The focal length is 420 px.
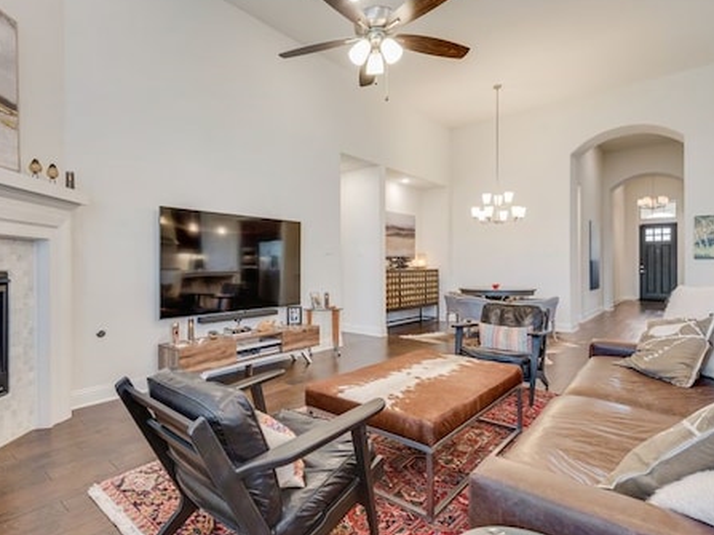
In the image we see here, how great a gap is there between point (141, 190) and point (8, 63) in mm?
1291

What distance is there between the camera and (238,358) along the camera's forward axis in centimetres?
396

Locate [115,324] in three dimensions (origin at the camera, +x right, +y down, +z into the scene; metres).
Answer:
(-2.08, 0.49, 3.41)

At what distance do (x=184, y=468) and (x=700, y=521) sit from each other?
4.91 feet

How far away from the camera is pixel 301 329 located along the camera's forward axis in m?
4.64

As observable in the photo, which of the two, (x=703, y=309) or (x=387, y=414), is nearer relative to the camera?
(x=387, y=414)

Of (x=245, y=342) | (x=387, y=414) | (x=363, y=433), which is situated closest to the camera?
(x=363, y=433)

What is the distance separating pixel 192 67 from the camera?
4.01 m

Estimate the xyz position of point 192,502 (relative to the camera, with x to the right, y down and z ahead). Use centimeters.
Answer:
(-66, 94, 162)

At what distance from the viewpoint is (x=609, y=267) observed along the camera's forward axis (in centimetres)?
1089

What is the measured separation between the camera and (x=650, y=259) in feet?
43.1

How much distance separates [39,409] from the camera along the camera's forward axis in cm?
276

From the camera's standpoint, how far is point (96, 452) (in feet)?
8.08

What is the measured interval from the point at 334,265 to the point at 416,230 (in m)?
3.49

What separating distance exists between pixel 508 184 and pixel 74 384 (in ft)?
24.3

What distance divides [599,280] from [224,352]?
9.11 metres

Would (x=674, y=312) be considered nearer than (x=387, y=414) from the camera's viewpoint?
No

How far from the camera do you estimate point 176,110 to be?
3.85 m

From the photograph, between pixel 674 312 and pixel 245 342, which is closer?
pixel 674 312

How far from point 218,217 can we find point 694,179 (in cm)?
660

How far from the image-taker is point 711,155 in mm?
6411

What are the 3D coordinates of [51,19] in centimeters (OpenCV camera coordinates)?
(-231, -187, 295)

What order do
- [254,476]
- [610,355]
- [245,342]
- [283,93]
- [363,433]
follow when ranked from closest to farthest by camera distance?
1. [254,476]
2. [363,433]
3. [610,355]
4. [245,342]
5. [283,93]
